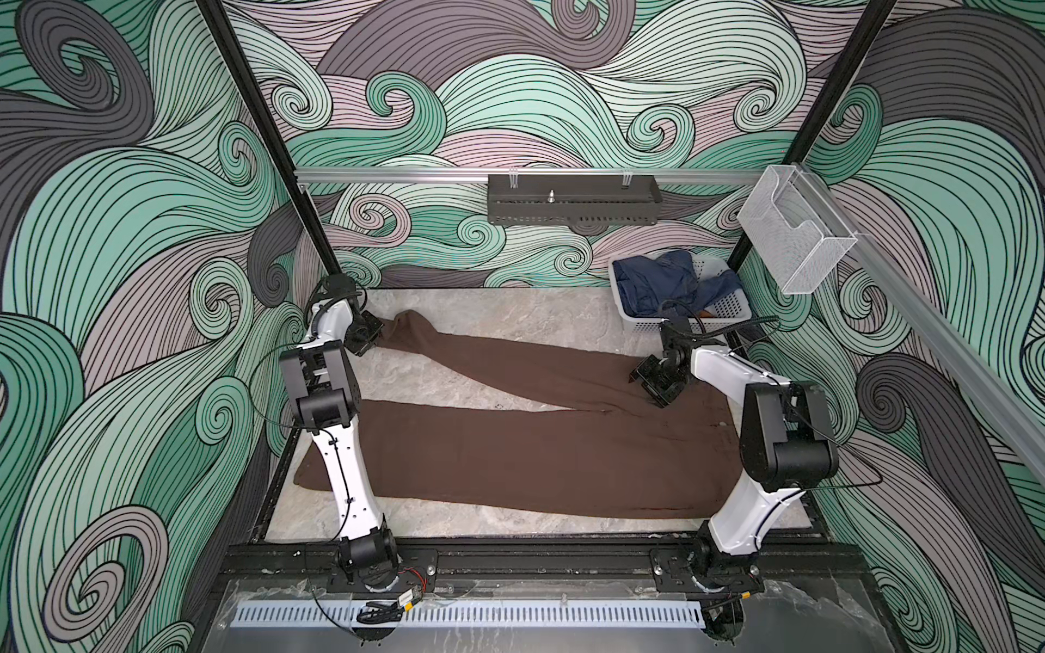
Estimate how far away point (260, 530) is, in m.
0.825
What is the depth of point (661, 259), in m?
1.193
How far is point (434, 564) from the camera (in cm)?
75.1
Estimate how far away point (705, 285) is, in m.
1.176
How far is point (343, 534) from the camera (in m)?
0.640
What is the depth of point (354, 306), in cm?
82.4
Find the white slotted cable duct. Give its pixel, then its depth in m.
(313, 612), 0.704 m
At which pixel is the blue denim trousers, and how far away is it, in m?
(665, 284), 1.148 m
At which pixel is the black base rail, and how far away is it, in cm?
(714, 560), 64.9 cm
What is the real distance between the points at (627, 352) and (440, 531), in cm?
64.8
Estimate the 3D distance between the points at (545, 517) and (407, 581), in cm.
28.5
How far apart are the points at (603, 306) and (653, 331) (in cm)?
17.5
